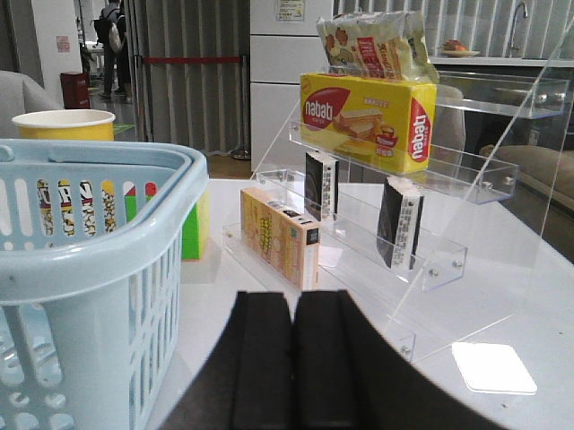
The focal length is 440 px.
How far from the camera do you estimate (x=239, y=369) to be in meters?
0.082

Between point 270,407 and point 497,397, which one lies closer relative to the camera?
point 270,407

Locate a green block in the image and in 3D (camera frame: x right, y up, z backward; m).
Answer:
(193,229), at (-0.116, -0.032, -0.564)

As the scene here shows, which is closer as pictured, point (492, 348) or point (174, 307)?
point (174, 307)

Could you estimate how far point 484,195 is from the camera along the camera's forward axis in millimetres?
393

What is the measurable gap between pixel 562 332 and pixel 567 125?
0.684 feet

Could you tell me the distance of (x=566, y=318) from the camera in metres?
0.478

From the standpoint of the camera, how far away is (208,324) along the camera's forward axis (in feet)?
1.488

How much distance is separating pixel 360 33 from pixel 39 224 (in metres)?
0.393

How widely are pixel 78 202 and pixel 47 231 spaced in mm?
42

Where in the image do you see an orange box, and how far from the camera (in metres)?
(279, 235), 0.519 metres

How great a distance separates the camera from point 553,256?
620 mm

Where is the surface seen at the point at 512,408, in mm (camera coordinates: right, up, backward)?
(184, -164, -358)

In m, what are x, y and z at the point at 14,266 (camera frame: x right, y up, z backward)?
(-0.112, -0.026, -0.185)

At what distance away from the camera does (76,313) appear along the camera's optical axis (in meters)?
0.209

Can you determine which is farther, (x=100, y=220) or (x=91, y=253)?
(x=100, y=220)

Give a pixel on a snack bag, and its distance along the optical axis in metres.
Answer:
(371, 41), 0.505 metres

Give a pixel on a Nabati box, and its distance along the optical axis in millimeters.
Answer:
(368, 120), 491 millimeters

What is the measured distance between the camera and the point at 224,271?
55.8cm

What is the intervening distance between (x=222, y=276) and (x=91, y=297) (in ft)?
1.121

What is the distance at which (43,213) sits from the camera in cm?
40.0
